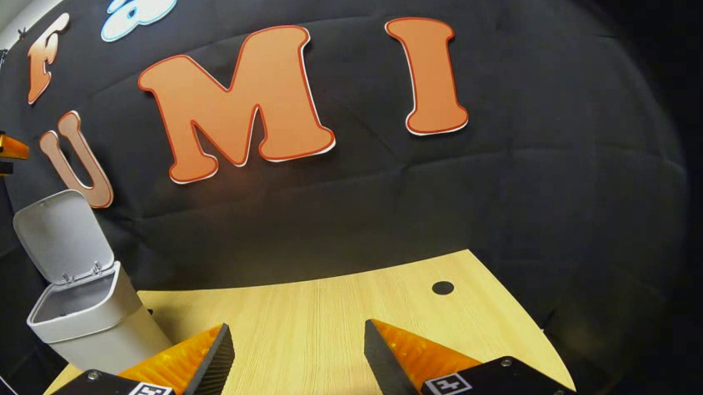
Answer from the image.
The range from the camera to the point at (158, 37) is 14.0 in.
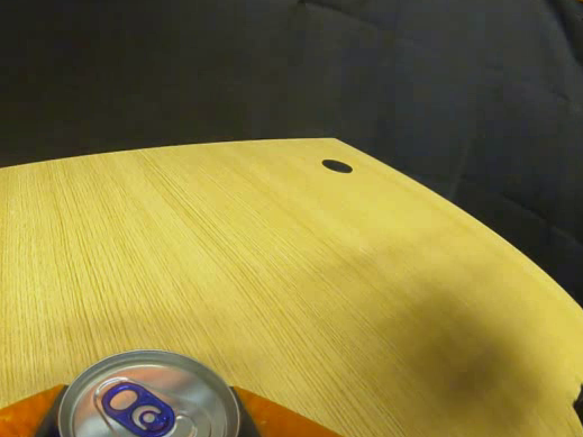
The range from the camera to the upright pop can at pixel (147, 426) is 3.6 in.
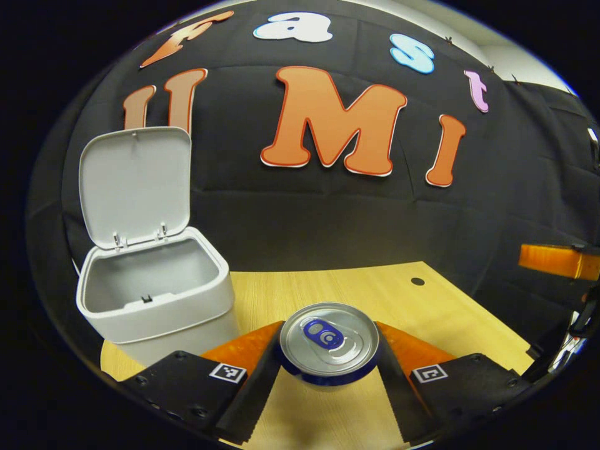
The range from the camera to the pop can at pixel (328, 342) is 3.7 in.
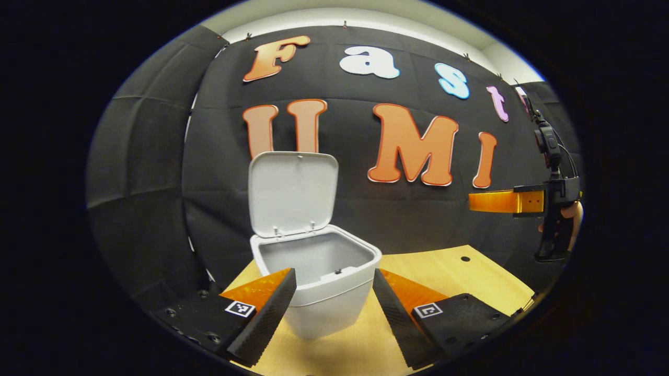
The range from the camera to the point at (374, 197) is 24.6 in.
